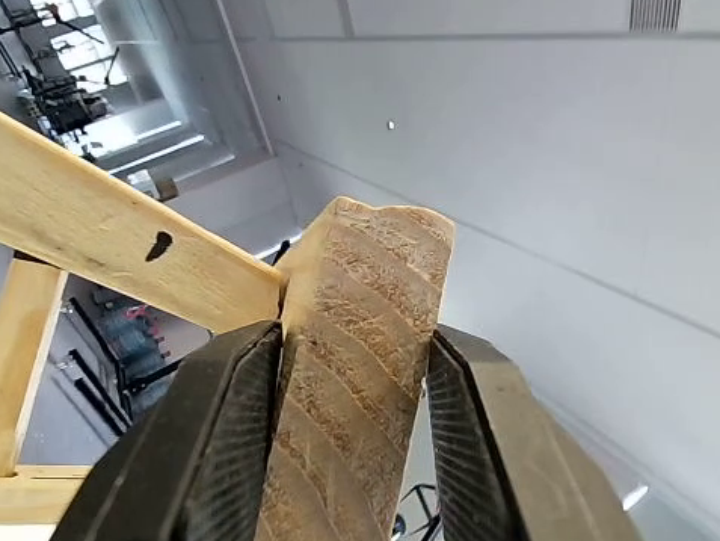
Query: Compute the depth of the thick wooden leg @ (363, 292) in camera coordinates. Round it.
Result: 10 centimetres
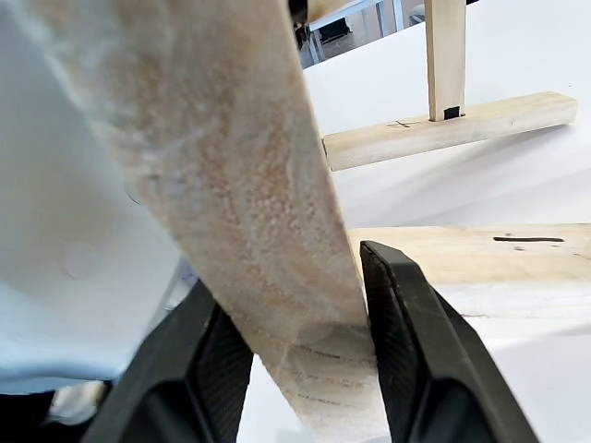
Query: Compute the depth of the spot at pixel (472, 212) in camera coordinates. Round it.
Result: 22 centimetres
